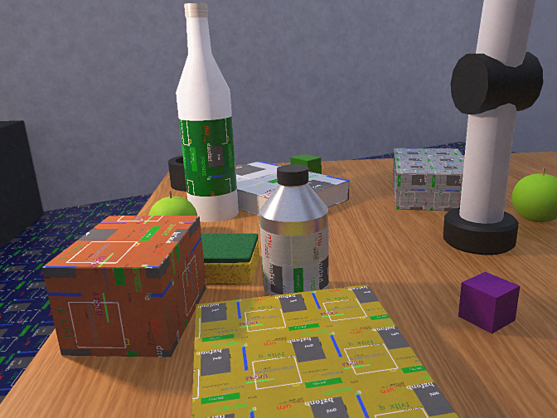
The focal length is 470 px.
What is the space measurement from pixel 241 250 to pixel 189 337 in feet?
0.406

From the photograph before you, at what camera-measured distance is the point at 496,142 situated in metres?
0.528

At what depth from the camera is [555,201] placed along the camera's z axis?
614 mm

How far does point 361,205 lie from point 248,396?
0.496m

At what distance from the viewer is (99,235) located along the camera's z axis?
444 mm

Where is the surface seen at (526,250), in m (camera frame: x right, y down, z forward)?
(0.306, 0.051, 0.567)

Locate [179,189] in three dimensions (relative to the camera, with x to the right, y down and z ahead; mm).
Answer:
(-180, -35, 869)

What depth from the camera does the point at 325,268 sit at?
457 millimetres

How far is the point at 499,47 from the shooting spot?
1.623 ft

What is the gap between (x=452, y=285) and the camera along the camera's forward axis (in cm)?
49.2

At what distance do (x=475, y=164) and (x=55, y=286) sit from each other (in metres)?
0.456

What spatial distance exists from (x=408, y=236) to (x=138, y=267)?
376mm

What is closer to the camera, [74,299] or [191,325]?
[74,299]

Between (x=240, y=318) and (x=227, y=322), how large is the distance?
0.036 ft

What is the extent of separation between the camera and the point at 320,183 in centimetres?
75.9

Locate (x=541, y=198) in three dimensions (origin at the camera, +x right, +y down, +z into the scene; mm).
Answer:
(354, -14, 617)

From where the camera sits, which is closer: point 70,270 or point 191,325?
point 70,270

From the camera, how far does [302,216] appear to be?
426mm

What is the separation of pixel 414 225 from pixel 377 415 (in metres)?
0.419

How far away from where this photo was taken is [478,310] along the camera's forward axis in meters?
0.414
